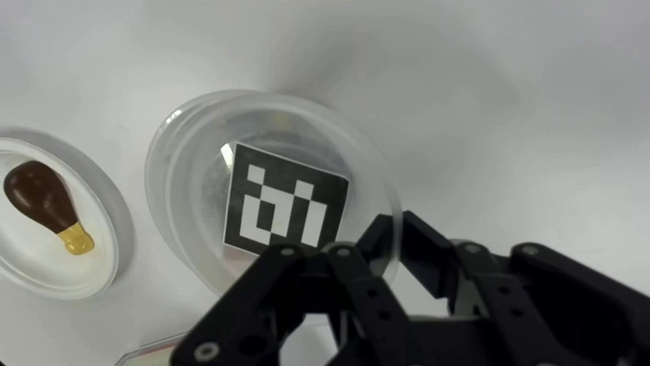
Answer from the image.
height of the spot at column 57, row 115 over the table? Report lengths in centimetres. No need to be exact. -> Its height is 0 cm.
